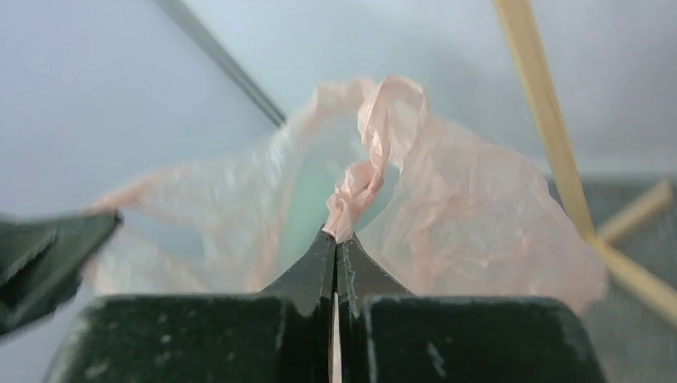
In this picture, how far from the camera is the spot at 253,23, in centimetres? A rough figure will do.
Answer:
70 cm from the camera.
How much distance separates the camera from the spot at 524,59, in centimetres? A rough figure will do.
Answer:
Looks like 31 cm.
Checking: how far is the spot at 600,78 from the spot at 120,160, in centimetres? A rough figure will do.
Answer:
It comes to 81 cm.
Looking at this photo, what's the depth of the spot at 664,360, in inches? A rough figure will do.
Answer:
The camera is 16 in from the spot at 664,360.
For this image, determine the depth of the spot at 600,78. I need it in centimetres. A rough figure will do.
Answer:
About 49 cm from the camera.
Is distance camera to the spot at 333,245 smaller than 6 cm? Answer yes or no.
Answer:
no
